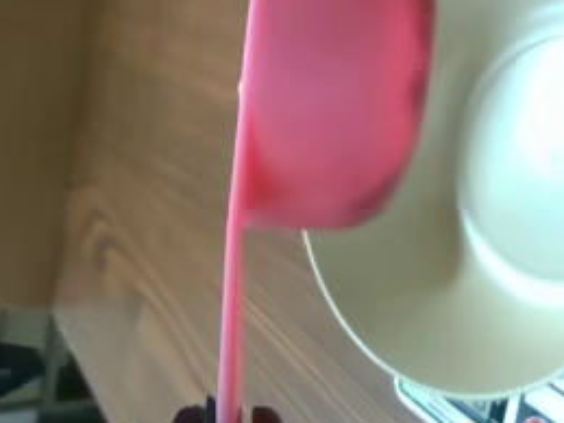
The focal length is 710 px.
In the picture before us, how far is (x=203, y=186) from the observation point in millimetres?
620

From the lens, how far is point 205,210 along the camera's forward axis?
615 mm

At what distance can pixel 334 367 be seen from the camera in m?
0.456

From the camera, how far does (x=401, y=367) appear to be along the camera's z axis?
26.0 cm

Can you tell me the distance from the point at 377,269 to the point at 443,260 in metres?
0.029

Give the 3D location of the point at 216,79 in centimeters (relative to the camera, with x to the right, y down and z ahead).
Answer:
(-5.7, -11.4, 60.3)

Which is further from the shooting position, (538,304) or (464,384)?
(538,304)

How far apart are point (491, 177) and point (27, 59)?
0.758 m

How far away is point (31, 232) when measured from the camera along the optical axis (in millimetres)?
994

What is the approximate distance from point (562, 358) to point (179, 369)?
479 mm

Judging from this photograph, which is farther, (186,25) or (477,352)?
(186,25)

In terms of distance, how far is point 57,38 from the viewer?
91.4 cm

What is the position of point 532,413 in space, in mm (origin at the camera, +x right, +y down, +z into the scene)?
(104, 84, 308)

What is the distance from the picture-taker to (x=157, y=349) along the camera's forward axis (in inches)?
27.53

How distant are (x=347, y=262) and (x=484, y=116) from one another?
0.086m

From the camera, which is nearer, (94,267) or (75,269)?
(94,267)

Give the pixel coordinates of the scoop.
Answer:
(336,66)

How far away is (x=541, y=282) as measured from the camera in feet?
0.931
